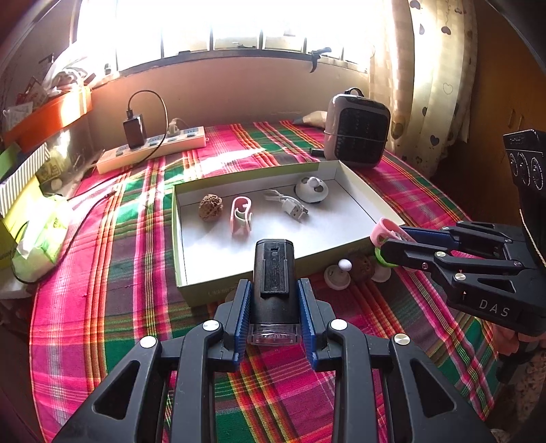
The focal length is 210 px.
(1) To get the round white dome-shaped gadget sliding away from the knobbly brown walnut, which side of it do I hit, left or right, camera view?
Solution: left
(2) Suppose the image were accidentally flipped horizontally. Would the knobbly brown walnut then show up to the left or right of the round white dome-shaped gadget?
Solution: right
